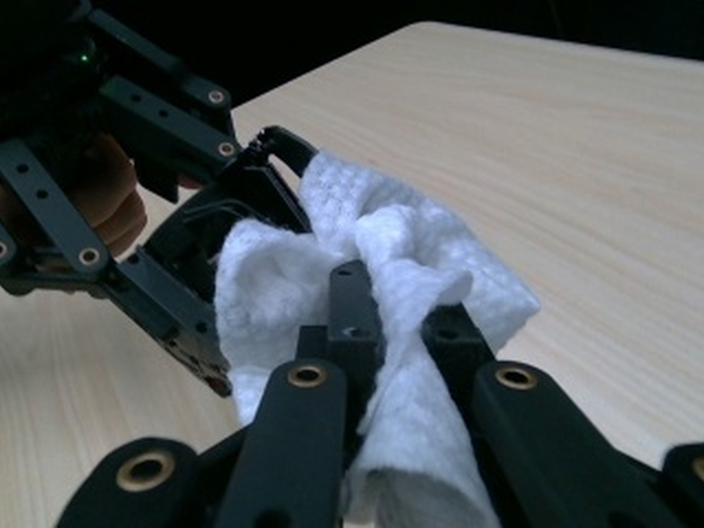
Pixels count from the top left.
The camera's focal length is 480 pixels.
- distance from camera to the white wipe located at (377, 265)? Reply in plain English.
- The depth of the white wipe located at (377, 265) is 9.6 cm.
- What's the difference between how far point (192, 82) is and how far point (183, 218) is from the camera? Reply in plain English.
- The distance from the camera to point (192, 82) minus the distance to point (183, 218) comes out to 2.5 cm.
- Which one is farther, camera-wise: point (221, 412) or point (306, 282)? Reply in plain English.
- Of point (221, 412) and point (306, 282), the more remote from the camera is point (221, 412).
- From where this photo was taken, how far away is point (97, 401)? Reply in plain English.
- From the lens, point (97, 401) is about 25.8 cm away.
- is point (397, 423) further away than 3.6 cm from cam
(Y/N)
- Y
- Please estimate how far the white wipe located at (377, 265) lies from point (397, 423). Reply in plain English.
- Straight-line distance, the white wipe located at (377, 265) to point (397, 423): 3.6 cm.
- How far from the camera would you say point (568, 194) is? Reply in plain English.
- Point (568, 194) appears at a camera distance of 30.7 cm.
